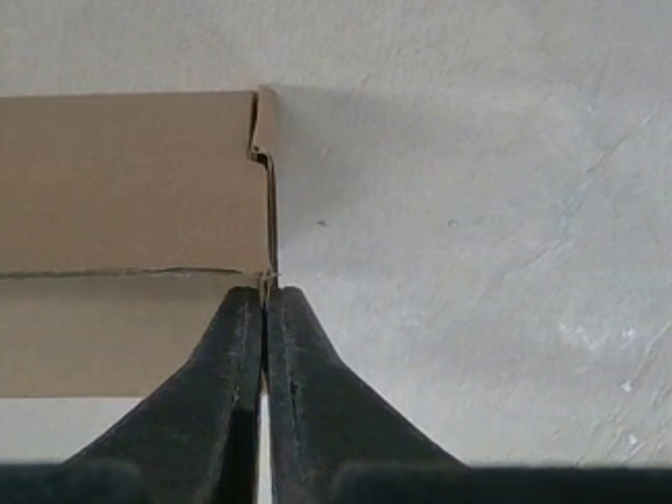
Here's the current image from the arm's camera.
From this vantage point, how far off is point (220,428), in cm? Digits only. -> 8.8
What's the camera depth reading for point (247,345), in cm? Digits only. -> 11.5
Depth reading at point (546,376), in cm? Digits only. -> 29.4
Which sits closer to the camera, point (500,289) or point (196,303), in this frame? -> point (196,303)
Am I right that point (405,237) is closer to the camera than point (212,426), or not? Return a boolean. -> false
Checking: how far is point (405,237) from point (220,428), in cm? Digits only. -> 19.3
